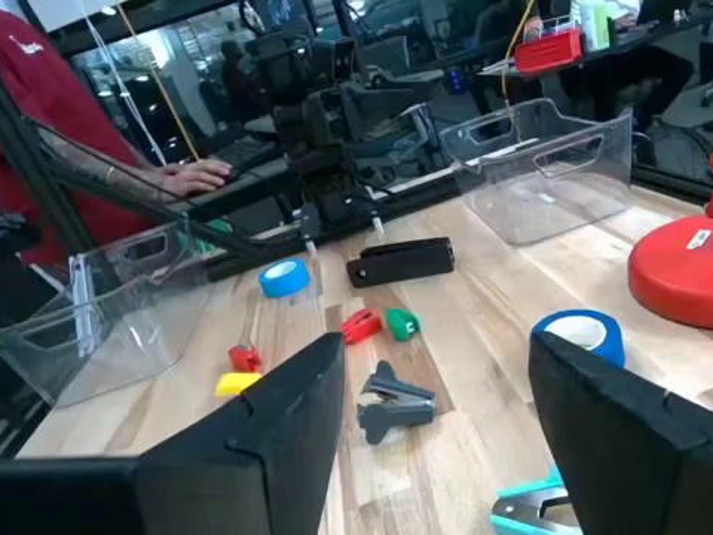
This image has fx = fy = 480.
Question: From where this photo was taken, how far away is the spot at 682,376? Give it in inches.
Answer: The spot at 682,376 has a depth from the camera of 11.3in.

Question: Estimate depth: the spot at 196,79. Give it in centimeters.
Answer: The spot at 196,79 appears at a camera distance of 352.7cm.

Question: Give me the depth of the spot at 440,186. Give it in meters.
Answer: The spot at 440,186 appears at a camera distance of 0.790m.

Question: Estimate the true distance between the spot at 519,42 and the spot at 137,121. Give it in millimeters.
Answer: The estimated distance from the spot at 137,121 to the spot at 519,42 is 2643mm.

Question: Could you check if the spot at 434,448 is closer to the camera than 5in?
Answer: No

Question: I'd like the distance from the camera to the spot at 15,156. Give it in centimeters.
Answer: In this image, the depth of the spot at 15,156 is roughly 65.3cm.

